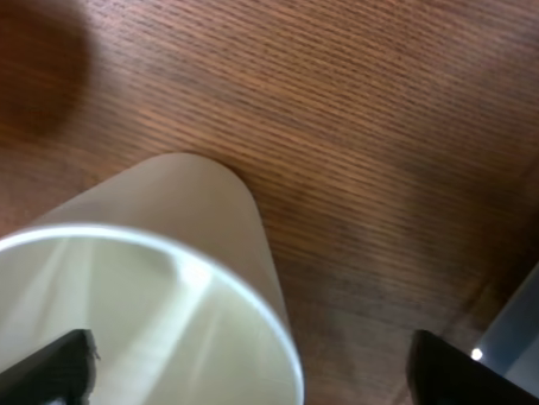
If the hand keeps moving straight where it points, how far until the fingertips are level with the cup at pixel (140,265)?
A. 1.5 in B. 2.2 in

B. 2.2 in

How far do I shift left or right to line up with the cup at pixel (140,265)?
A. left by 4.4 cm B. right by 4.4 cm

A. left by 4.4 cm

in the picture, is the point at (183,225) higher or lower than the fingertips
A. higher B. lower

A. higher

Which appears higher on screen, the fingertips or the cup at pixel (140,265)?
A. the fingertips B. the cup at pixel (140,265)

B. the cup at pixel (140,265)

